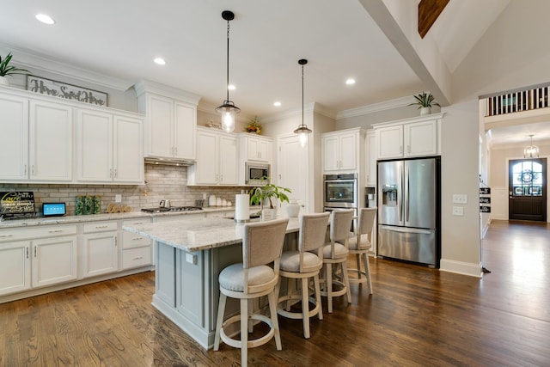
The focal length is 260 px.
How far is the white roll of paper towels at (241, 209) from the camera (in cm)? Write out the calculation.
Edge pixels: (242, 193), (242, 221)
Actual size ~ 31.4 cm
Apparent size = 221 - 193 = 28 px
Depth = focal length * actual size / apparent size = 260 * 31.4 / 28 = 291.6 cm
